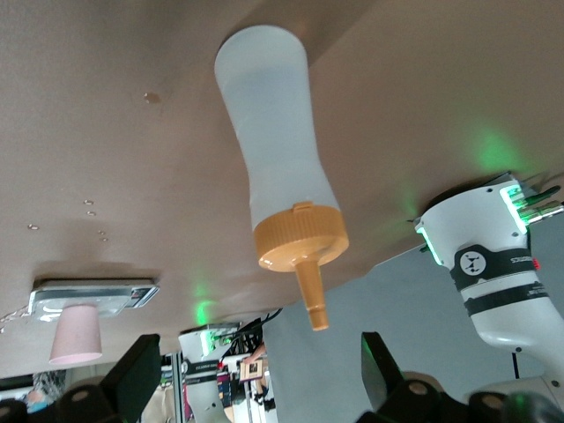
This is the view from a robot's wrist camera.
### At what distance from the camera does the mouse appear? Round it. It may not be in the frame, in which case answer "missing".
missing

### Please verify whether the lens is less than 0.078 m from the bottle at pixel (274, 168). It may not be in the frame, in which case answer "missing".
No.

### Where along the depth axis is the cup, counting from the camera? Round it. It may not be in the frame, in which case answer "missing".
0.56 m.

